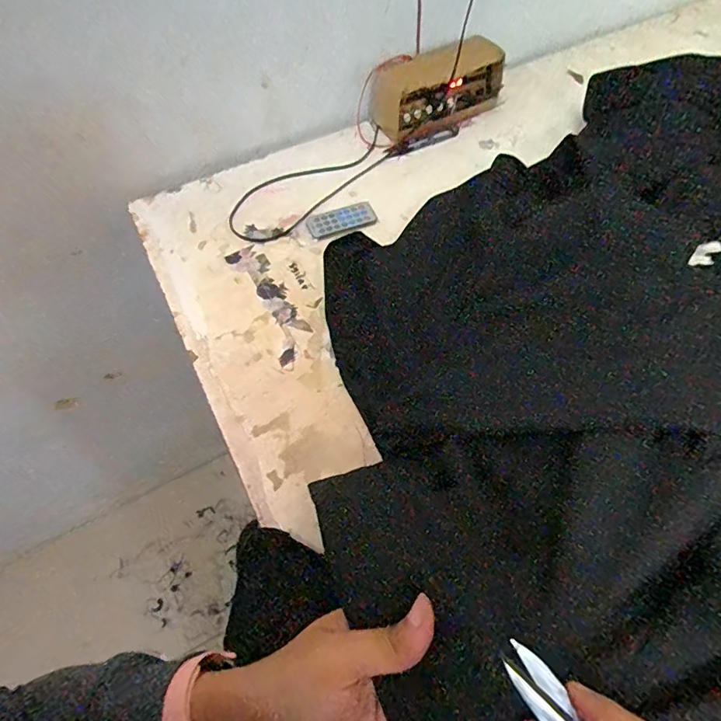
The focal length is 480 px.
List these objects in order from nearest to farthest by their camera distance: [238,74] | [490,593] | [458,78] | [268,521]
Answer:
[490,593]
[268,521]
[238,74]
[458,78]

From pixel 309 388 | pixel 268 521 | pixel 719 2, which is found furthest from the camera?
pixel 719 2

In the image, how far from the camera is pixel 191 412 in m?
1.125

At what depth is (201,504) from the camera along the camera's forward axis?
1181mm

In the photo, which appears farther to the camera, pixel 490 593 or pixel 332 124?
pixel 332 124

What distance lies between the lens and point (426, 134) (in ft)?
2.258

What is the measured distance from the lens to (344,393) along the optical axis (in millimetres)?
478

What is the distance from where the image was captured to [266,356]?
510mm

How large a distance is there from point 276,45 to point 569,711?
0.704m

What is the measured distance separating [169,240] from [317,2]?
1.127ft

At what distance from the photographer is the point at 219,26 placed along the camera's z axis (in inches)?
21.21

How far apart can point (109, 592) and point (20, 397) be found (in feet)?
1.778

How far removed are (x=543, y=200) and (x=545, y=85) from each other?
36.3 cm

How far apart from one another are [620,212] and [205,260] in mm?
460

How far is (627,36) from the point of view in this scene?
0.807 m

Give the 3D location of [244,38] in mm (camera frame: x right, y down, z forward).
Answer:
(-137, -381, 572)

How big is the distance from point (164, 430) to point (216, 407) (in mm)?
708

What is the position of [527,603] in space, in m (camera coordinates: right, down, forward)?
(0.125, 0.182, 0.362)

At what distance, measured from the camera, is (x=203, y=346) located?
0.522 meters

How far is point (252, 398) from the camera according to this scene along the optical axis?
1.582 feet

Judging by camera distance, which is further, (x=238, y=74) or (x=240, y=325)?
(x=238, y=74)

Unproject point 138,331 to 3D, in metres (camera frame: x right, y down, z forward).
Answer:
(-0.418, -0.055, 0.912)

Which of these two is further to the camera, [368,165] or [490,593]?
[368,165]
